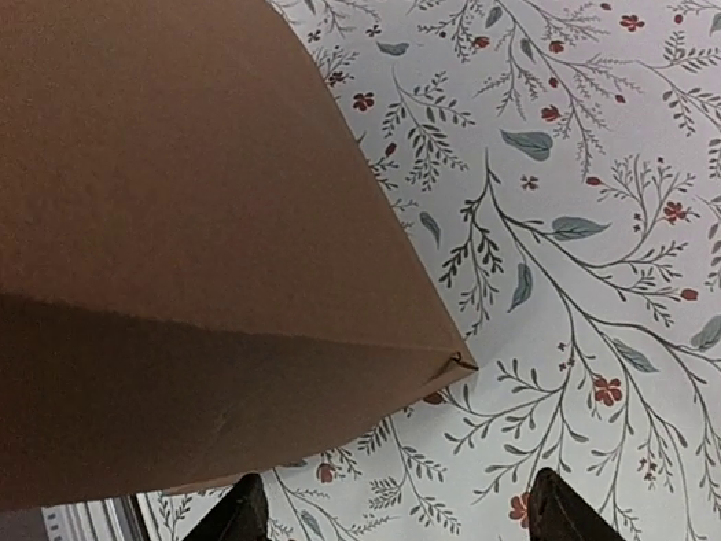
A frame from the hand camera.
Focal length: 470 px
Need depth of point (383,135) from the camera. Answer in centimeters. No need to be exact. 30 centimeters
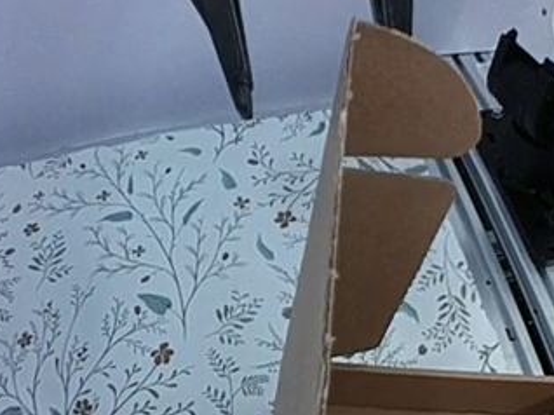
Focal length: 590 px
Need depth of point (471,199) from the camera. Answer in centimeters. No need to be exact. 53 centimeters
